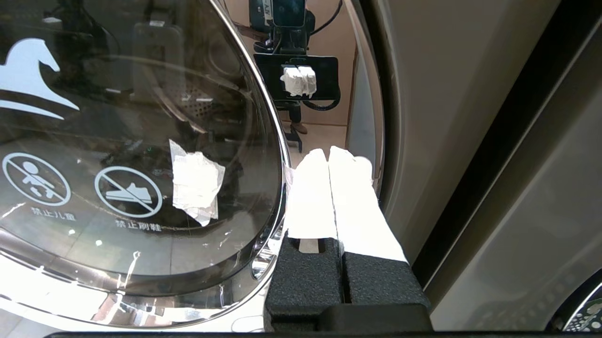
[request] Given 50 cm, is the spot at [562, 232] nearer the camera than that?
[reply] yes
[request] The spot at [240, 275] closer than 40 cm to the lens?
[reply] yes
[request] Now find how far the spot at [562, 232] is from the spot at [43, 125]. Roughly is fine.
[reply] 39 cm
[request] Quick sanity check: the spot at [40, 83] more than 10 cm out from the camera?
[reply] yes
